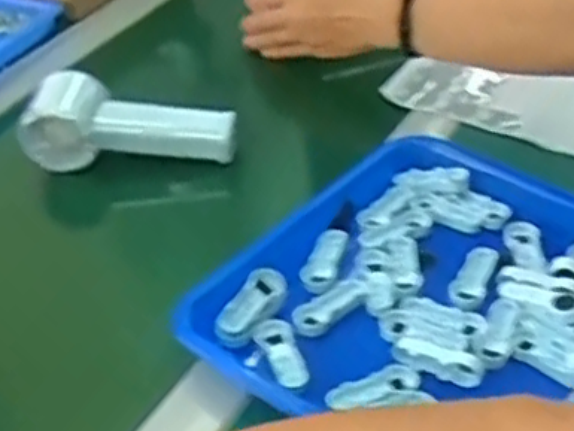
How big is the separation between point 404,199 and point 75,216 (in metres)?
0.264

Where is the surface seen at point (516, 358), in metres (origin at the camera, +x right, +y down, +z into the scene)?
(0.130, 0.081, 0.482)

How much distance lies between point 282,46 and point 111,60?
29.5 centimetres

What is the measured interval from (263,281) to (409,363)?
4.04 inches

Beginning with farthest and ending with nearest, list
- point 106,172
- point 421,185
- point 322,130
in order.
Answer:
1. point 322,130
2. point 106,172
3. point 421,185

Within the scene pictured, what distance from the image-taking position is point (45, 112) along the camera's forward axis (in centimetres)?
63.5

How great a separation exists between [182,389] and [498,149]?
0.933 ft

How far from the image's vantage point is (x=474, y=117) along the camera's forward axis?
2.159ft

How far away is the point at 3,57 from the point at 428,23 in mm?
368

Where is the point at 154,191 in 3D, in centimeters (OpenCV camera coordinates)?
(-10.1, -1.8, 66.9)

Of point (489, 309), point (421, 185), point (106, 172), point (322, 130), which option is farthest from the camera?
point (322, 130)

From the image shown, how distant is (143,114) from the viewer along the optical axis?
24.99 inches

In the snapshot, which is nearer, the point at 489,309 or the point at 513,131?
the point at 489,309

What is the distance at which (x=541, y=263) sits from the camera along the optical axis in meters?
0.524

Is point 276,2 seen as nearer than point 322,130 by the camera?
Yes

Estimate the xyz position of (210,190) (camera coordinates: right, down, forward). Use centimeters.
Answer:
(-5.8, -1.9, 66.8)

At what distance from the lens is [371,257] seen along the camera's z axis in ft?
1.783

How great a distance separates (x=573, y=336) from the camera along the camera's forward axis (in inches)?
19.11

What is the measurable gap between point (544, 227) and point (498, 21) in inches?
5.57

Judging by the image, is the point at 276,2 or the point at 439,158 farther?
the point at 276,2

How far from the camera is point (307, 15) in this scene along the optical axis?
700 mm

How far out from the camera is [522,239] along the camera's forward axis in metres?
0.554

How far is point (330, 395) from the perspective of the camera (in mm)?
465
